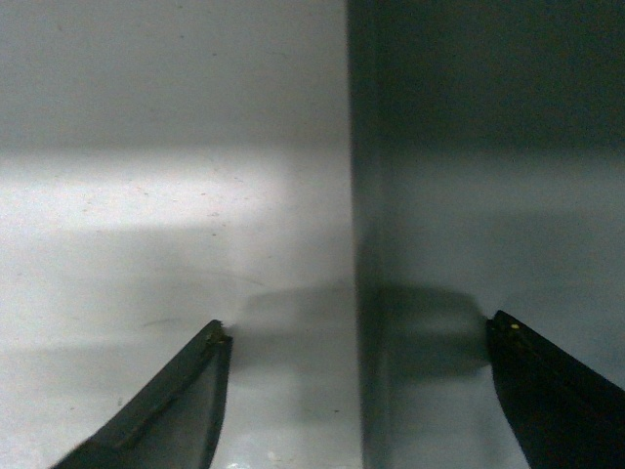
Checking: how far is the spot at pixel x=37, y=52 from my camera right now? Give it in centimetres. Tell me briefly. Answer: 10.1 cm from the camera.
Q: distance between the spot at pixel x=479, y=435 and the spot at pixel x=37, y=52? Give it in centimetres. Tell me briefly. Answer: I'd say 15.1 cm.
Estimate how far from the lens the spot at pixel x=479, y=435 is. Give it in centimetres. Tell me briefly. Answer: Roughly 10.3 cm.
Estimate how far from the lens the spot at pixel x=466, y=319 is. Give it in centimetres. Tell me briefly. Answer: 10.2 cm.
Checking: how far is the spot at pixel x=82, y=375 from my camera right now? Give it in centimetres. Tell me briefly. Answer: It's about 10.3 cm away.
